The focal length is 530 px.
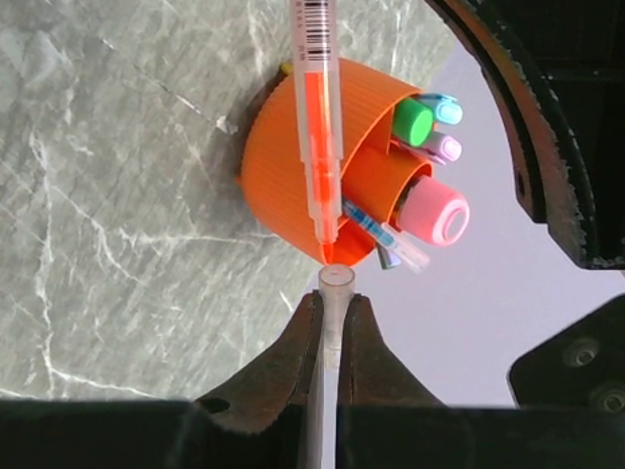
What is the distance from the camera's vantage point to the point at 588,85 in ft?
0.307

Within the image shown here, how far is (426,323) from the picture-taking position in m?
0.579

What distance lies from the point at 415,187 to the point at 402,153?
26mm

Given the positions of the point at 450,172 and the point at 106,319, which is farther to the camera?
the point at 450,172

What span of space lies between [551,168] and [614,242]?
0.019m

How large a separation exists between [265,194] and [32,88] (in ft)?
0.520

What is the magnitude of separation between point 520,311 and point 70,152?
0.454 metres

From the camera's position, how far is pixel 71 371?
37.1cm

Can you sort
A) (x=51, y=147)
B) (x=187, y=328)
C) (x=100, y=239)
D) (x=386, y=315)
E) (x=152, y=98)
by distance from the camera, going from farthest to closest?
(x=386, y=315)
(x=187, y=328)
(x=100, y=239)
(x=152, y=98)
(x=51, y=147)

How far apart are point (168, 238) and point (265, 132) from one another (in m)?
0.102

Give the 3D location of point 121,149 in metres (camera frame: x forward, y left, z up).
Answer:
(0.310, 0.108, 0.048)

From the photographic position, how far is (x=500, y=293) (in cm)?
55.9

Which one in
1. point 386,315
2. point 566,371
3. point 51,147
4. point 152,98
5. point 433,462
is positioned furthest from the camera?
point 386,315

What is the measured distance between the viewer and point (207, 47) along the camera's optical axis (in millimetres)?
323

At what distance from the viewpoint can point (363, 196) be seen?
1.216ft

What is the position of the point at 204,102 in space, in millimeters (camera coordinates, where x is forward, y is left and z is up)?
(345, 68, 84)

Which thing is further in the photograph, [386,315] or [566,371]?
[386,315]

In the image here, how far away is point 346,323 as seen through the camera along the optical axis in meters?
0.117

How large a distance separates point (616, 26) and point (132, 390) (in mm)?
436

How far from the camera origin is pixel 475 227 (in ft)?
1.912

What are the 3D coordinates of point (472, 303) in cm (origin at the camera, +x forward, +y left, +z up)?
(56.7, -17.5, -7.5)

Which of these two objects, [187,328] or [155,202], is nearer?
[155,202]

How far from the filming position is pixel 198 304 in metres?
0.458
